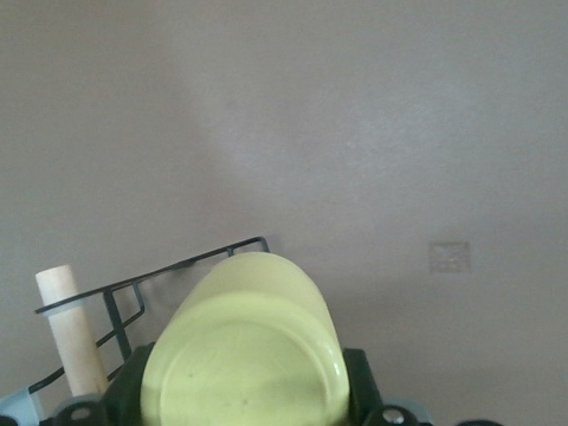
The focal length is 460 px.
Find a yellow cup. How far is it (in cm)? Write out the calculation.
Position in the image: (245, 385)
Opposite edges: (146, 368), (346, 368)
Apparent span = 346 - 146 = 200 px
Physical span ≈ 5.8 cm
Depth = focal length · physical span / apparent span = 460 · 5.8 / 200 = 13.3 cm
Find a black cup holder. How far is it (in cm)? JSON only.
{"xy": [156, 278], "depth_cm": 35.7}
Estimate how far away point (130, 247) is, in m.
0.362
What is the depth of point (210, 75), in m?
0.361
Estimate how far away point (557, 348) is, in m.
0.326
